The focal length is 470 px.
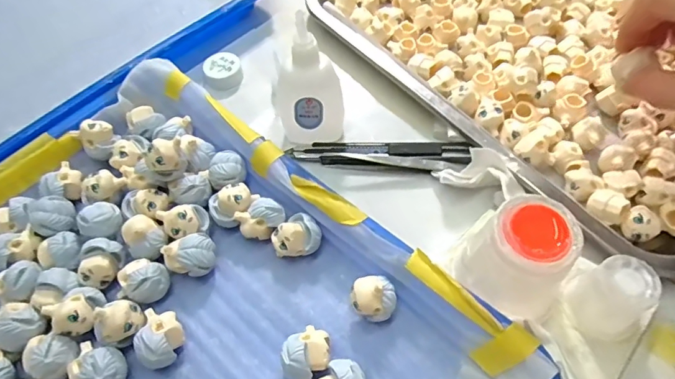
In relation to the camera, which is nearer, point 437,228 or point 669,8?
point 669,8

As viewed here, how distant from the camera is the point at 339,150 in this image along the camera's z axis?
32.3 cm

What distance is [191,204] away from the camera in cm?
28.7

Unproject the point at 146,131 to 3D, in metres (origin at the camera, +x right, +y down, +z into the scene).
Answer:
(-0.130, -0.040, 0.318)

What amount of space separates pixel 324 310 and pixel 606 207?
0.18 metres

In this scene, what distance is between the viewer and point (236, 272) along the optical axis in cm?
27.8

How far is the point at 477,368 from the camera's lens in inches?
9.54

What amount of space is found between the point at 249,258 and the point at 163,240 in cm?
5.1

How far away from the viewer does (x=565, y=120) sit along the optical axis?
12.45 inches

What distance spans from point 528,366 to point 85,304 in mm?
228

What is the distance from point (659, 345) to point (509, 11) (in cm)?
25.5

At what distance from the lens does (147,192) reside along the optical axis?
0.934 feet

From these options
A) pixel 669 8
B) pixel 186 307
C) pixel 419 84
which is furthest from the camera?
pixel 419 84

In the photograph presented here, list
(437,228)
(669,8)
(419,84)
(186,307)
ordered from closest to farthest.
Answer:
(669,8) → (186,307) → (437,228) → (419,84)

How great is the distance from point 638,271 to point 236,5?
0.33m

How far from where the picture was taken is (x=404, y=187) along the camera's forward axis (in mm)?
312

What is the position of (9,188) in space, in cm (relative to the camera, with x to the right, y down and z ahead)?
(-20.8, -0.1, 29.6)

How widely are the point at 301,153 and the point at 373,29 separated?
0.409 ft

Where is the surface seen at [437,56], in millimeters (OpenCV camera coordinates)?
(75, -101, 352)

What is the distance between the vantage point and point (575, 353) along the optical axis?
0.24m

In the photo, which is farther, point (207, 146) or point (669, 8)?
point (207, 146)

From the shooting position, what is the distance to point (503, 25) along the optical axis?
36.2cm

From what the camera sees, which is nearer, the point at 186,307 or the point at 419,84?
the point at 186,307
